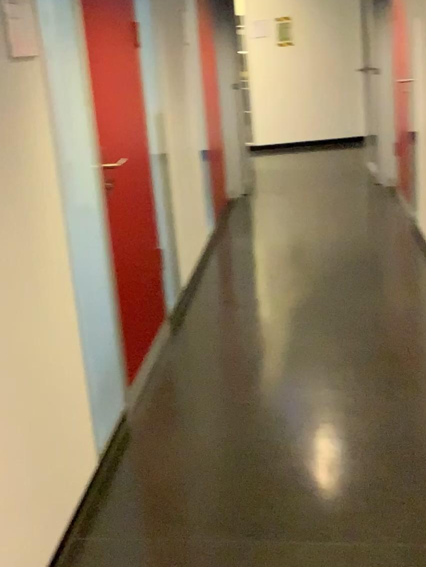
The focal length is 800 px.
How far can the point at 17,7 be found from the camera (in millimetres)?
2318

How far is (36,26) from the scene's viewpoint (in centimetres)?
247

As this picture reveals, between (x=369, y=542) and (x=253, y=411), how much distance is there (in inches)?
37.2

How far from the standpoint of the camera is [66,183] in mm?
2788

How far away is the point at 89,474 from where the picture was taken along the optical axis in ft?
9.36

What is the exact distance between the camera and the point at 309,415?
321cm

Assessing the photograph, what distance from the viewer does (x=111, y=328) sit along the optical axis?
3.26 meters

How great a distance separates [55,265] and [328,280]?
8.49 ft

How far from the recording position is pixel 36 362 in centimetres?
237

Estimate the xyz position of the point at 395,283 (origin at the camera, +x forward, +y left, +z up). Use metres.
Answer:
(4.70, -1.05, 0.00)

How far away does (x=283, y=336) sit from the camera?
13.3 ft

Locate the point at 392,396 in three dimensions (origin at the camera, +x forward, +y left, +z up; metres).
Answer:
(3.32, -0.72, -0.46)

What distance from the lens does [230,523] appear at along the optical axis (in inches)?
100

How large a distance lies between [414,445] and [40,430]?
1.36 meters

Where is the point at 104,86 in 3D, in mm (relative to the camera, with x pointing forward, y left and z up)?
(3365, 466, 846)
